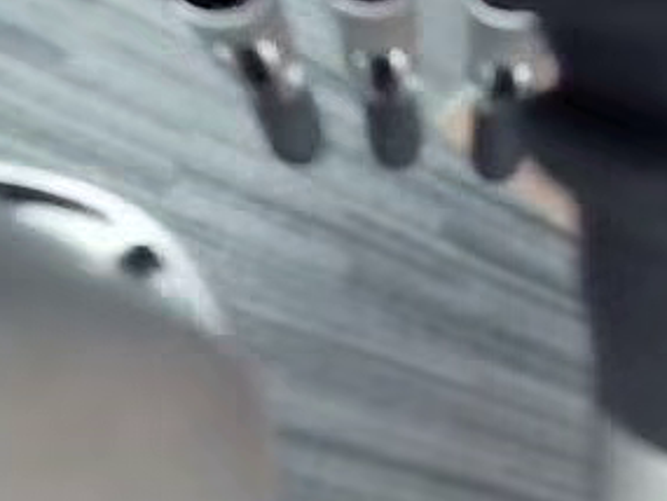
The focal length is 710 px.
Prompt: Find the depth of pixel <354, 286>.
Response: About 62.3 cm.

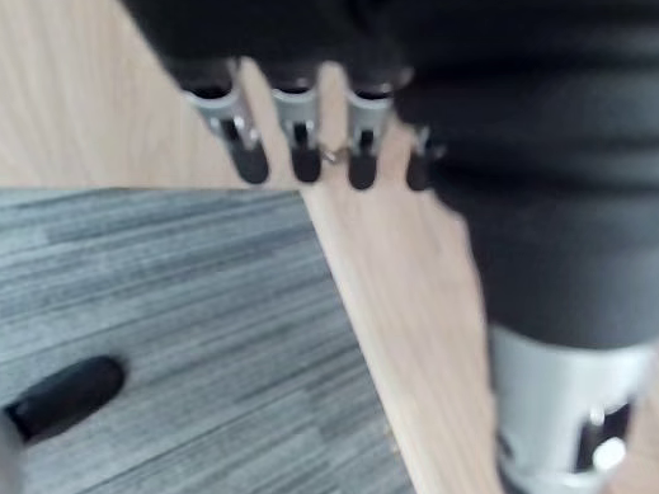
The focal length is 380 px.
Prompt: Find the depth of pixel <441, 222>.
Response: About 68.4 cm.

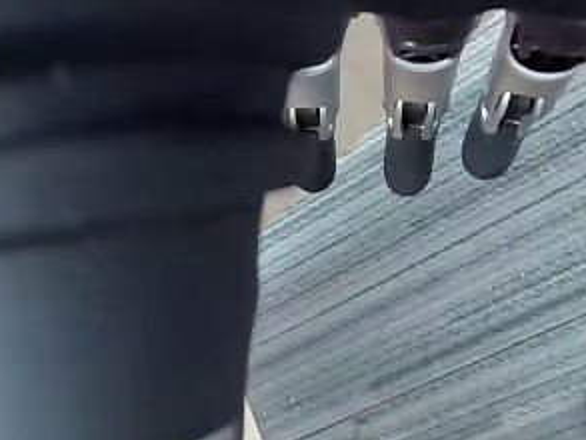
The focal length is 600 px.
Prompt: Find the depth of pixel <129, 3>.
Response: About 4.3 cm.

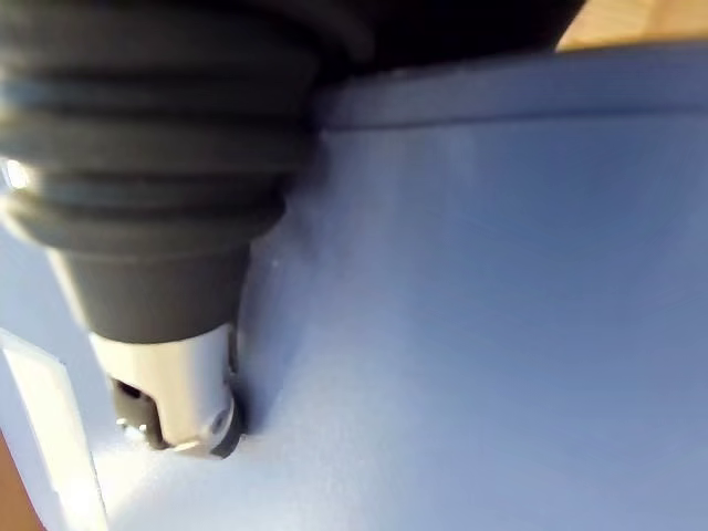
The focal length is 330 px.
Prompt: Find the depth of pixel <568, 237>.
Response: About 6.7 cm.

